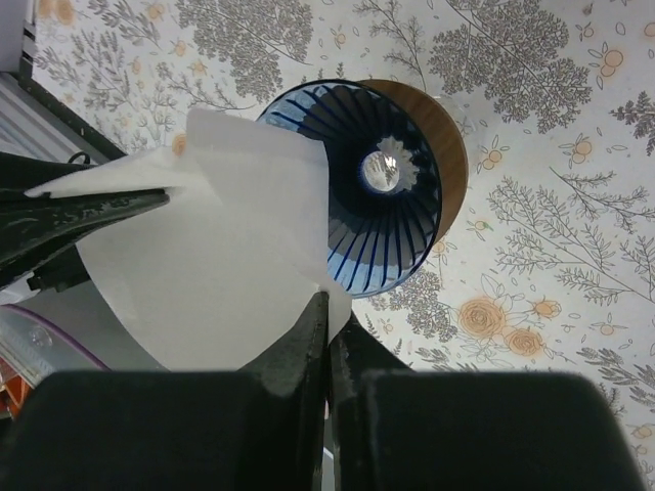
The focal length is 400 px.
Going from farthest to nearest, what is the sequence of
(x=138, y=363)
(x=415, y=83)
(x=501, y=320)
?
(x=138, y=363)
(x=501, y=320)
(x=415, y=83)

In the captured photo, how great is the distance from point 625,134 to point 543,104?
59mm

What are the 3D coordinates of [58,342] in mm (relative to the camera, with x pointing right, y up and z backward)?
(-483, -164, -703)

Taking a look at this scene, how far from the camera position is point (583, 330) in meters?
0.33

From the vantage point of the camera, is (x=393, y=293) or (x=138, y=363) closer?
(x=393, y=293)

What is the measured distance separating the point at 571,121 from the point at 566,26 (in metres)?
0.06

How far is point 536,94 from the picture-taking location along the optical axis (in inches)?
11.59

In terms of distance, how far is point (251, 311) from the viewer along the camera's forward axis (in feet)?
0.49

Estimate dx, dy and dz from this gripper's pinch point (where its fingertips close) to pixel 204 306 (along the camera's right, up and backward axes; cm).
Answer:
(-4.6, -0.2, -0.1)

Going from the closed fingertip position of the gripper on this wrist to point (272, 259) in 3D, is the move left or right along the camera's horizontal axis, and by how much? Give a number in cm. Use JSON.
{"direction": "left", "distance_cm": 2.0}

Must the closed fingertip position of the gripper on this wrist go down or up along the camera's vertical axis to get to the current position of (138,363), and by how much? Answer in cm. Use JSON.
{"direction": "down", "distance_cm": 15.8}

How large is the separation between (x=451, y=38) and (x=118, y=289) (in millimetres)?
293

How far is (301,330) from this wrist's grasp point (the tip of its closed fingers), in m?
0.05

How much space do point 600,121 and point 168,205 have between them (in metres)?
0.30

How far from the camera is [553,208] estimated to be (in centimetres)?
31.4

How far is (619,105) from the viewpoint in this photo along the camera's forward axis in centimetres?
27.6

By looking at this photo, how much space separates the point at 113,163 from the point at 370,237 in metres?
0.12

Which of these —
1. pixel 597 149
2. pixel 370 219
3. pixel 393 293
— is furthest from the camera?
pixel 393 293

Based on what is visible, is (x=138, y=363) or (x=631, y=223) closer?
(x=631, y=223)

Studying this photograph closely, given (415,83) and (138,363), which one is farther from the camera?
(138,363)

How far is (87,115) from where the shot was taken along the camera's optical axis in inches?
19.63

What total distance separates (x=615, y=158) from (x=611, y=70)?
2.38 inches

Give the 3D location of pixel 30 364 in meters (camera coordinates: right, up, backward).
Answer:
(-0.592, -0.226, -0.778)

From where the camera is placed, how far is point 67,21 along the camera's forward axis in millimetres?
464

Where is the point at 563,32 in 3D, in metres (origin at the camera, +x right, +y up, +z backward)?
(0.162, 0.152, -0.276)

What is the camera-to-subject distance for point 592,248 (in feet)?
1.02

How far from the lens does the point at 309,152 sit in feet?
0.50
